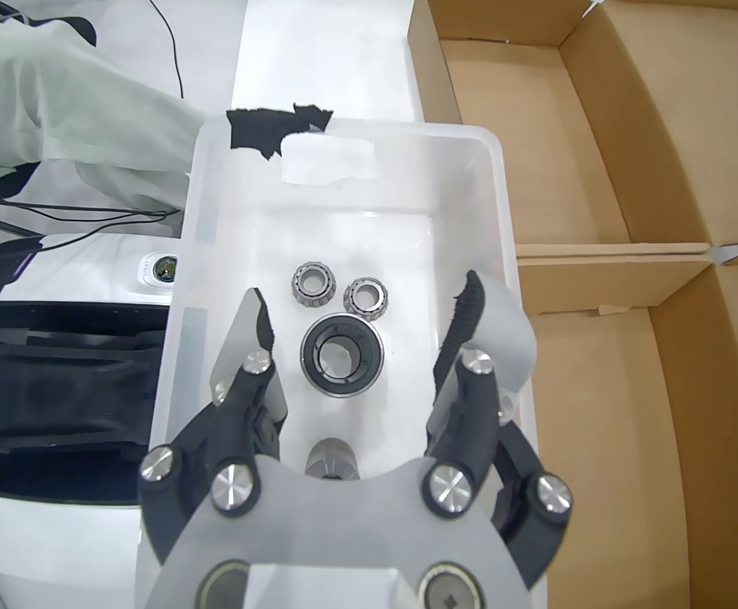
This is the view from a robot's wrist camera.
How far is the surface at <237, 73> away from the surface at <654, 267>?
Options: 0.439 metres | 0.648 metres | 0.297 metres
0.439 metres
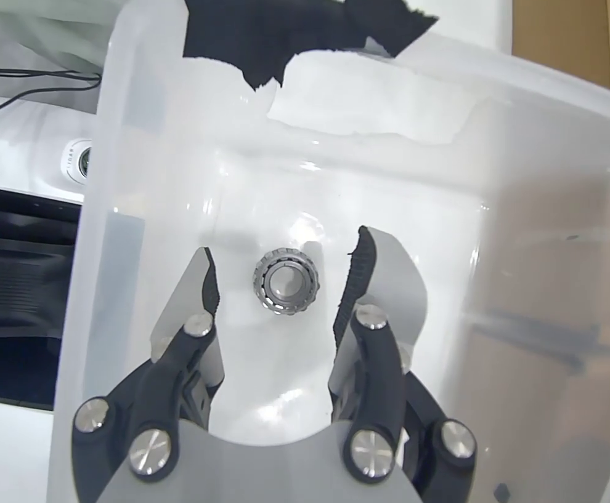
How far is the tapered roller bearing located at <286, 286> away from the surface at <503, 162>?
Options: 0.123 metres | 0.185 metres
0.123 metres
